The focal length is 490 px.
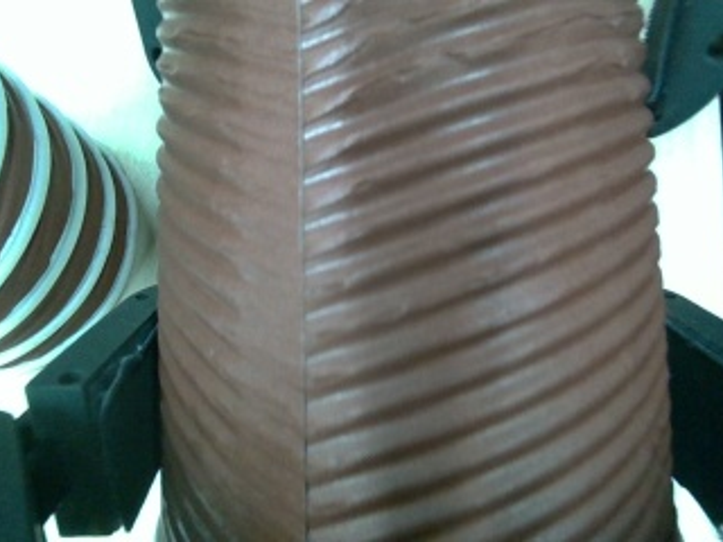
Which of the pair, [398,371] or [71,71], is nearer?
[398,371]

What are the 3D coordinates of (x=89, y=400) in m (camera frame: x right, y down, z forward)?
(-0.035, 0.017, 0.063)

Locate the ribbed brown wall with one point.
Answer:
(403,294)

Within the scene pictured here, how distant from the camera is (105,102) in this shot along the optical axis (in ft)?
0.59

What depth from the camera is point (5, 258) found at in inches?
4.53

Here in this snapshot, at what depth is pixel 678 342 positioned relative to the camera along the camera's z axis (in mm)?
73

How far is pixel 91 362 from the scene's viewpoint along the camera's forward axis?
0.07 m

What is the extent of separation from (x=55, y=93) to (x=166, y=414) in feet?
0.55

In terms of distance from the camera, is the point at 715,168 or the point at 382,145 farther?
the point at 715,168

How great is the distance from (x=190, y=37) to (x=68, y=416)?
0.05m

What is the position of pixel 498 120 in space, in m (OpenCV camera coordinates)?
(0.014, -0.016, 0.051)

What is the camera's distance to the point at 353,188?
5.0 cm

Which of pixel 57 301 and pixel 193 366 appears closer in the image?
pixel 193 366

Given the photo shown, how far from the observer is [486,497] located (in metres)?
0.05

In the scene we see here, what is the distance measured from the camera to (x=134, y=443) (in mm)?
71

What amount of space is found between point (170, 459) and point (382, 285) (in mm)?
44

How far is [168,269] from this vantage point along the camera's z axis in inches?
2.64
